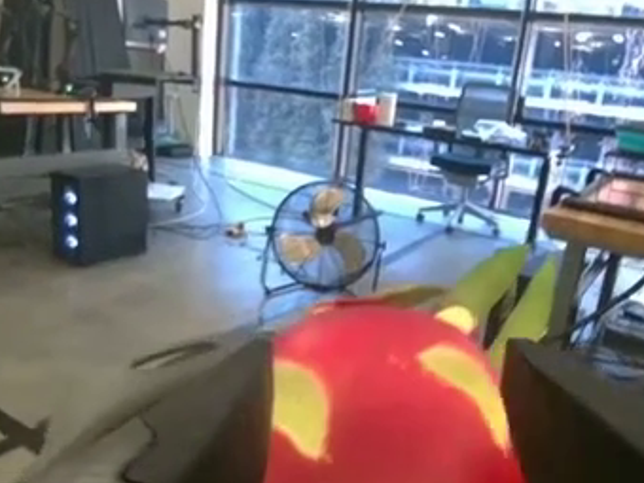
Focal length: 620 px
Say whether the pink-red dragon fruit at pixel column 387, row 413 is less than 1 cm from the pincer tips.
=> no
